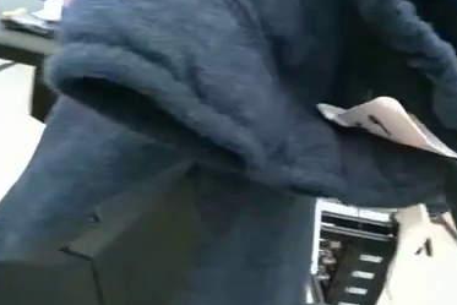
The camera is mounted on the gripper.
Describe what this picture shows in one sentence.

A close-up, slightly blurry view shows dark blue fuzzy fabric, possibly a garment or towel, draped around a dark gripper, with pale pieces bearing black marks at the right and a cluttered surface at the top left.

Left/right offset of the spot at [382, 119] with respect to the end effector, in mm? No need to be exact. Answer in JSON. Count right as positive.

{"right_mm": 17}

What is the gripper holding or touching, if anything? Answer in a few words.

Dark blue fuzzy fabric

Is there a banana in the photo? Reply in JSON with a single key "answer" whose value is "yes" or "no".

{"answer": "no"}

